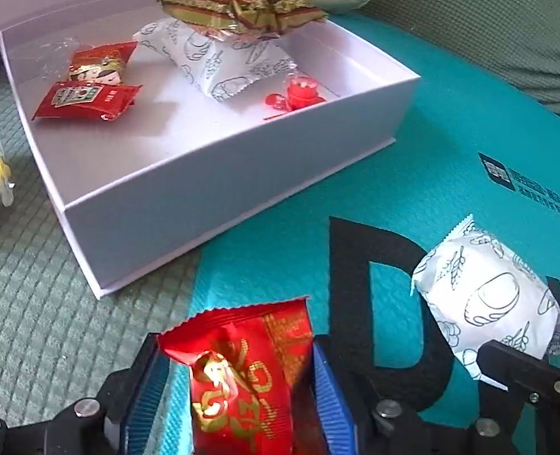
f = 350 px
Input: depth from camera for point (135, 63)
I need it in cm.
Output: 24.3 cm
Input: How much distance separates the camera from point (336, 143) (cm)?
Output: 18.6 cm
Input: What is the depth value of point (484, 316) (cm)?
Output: 13.3 cm
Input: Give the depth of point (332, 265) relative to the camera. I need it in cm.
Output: 17.6 cm
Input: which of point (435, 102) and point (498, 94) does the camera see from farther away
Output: point (498, 94)
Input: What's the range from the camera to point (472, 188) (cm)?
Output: 25.4 cm
